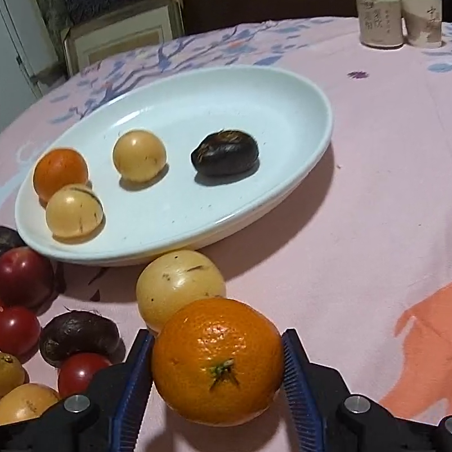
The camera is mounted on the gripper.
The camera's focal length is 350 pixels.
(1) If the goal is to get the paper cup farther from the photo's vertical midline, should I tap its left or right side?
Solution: left
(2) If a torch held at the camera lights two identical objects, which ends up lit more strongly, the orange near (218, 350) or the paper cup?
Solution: the orange
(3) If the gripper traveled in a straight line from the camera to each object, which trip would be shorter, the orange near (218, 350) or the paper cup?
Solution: the orange
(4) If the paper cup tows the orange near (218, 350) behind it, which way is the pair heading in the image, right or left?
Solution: right
